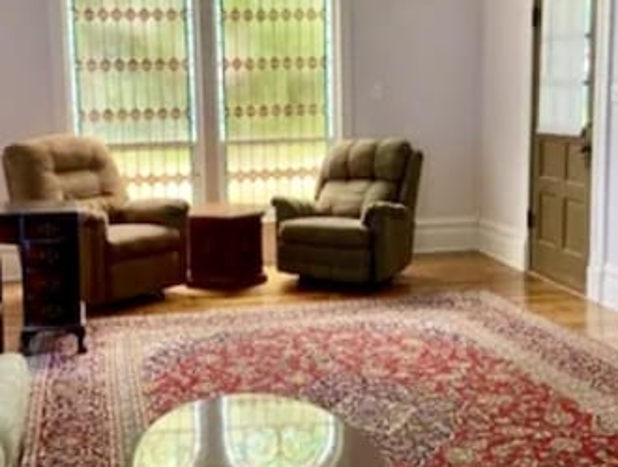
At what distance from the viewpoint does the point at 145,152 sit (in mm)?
6578

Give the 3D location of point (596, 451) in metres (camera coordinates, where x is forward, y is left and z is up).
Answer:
(3.31, -1.06, -0.80)

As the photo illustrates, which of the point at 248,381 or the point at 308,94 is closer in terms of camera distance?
the point at 248,381

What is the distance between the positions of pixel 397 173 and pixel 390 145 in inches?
8.3

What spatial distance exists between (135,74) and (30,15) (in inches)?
32.4

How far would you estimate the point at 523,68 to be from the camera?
6.36 metres

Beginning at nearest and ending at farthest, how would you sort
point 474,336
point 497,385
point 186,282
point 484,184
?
point 497,385 → point 474,336 → point 186,282 → point 484,184

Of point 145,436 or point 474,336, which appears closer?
point 145,436

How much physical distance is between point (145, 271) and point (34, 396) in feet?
5.27

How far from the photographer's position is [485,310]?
5.31m

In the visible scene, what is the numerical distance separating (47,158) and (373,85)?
2.60m

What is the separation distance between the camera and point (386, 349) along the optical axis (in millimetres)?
4551

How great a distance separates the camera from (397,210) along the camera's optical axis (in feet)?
19.1

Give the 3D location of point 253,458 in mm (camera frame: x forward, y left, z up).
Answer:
(2294, 140, -571)

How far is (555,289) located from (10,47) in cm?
406

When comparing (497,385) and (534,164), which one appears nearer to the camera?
(497,385)

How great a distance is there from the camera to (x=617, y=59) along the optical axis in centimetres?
519

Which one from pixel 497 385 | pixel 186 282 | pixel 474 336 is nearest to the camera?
pixel 497 385

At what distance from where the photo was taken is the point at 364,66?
6792 millimetres

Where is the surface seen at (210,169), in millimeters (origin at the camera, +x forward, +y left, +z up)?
(6701, 741, 483)

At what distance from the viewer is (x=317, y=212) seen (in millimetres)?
6214

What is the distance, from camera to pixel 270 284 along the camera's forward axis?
609cm

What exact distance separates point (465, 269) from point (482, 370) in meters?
2.35
